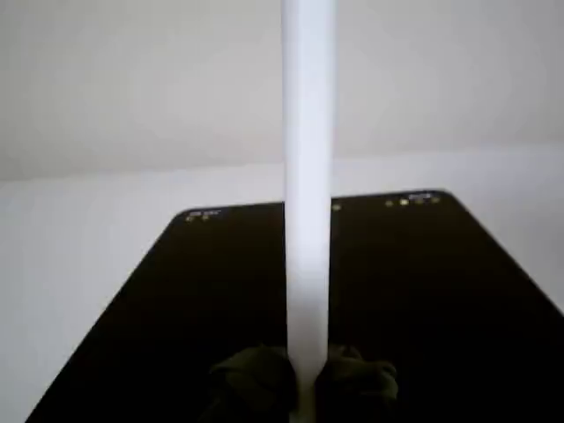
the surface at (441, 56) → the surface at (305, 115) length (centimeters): 34
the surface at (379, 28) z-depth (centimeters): 31
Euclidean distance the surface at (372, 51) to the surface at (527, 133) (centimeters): 19
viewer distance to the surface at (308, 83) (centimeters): 6
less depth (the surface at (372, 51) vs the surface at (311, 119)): surface at (311, 119)
